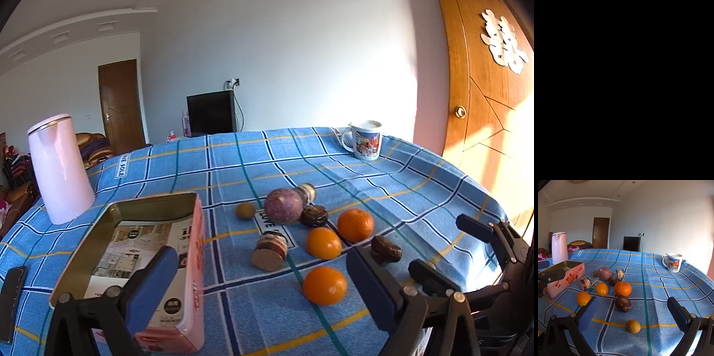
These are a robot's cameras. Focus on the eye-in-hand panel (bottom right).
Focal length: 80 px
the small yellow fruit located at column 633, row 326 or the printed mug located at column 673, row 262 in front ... The small yellow fruit.
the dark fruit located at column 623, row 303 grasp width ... 36 mm.
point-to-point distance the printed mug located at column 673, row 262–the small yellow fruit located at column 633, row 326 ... 395 mm.
